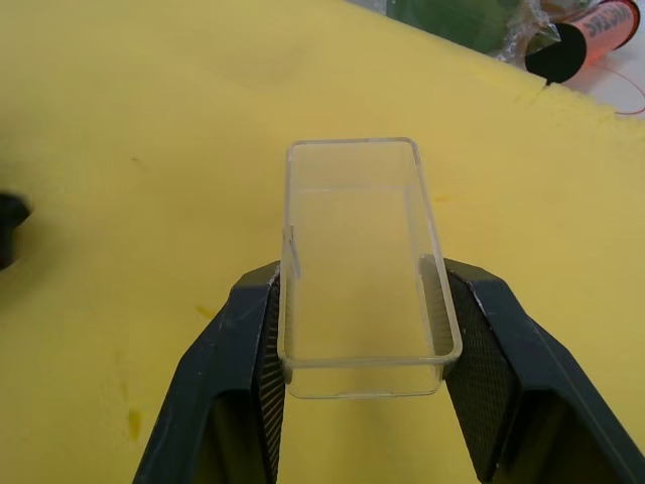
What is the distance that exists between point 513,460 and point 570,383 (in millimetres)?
16

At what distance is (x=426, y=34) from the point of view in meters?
0.31

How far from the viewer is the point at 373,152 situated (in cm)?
11.3

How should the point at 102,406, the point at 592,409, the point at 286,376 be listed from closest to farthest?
the point at 592,409 → the point at 286,376 → the point at 102,406

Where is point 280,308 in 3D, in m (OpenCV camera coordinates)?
(-0.009, 0.014, 0.079)

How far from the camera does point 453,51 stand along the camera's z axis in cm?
29.1

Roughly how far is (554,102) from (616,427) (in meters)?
0.26

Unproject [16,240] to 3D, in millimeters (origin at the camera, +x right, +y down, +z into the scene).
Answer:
(-116, 0, 147)

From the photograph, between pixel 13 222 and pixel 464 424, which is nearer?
pixel 464 424

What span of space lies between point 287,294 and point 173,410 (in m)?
0.03

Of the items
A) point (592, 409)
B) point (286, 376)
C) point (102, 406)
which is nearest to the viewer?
point (592, 409)

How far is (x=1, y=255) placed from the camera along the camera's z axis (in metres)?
0.14

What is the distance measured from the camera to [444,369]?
0.252 ft

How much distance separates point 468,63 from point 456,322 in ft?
0.86

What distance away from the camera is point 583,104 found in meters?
0.26

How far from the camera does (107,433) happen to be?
0.11 metres

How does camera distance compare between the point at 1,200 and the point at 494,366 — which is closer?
the point at 494,366

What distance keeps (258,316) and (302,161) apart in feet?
0.18

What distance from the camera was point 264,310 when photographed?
71mm

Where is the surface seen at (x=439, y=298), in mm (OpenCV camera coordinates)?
(24, 12, 82)

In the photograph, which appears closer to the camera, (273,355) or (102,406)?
(273,355)

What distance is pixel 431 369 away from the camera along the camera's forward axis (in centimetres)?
7.7

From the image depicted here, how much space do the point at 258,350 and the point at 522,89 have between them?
27.5 centimetres
